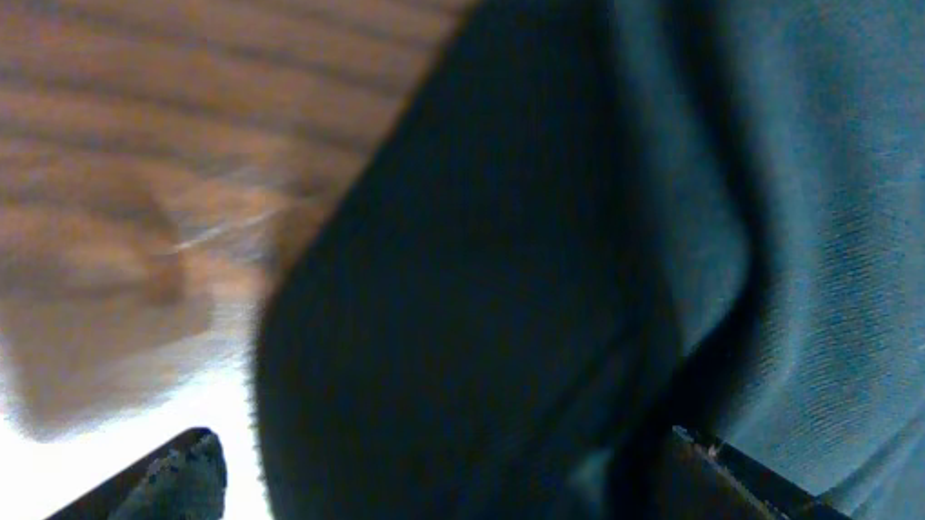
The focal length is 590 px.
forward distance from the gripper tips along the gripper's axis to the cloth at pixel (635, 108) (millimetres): 57
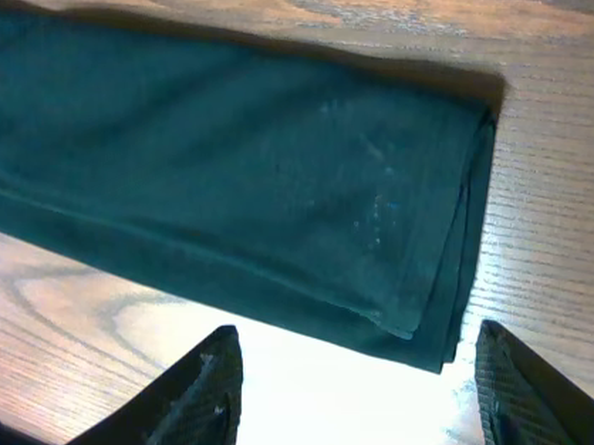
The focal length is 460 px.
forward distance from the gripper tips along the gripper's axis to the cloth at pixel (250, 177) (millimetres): 171
